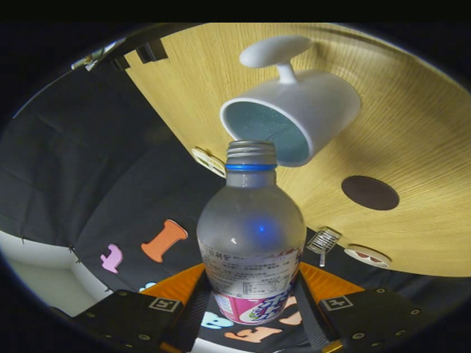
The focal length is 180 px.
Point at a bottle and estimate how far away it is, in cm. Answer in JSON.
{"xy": [250, 226], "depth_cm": 8.4}
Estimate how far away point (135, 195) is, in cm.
66.6
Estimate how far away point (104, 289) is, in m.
0.600
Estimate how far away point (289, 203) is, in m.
0.097
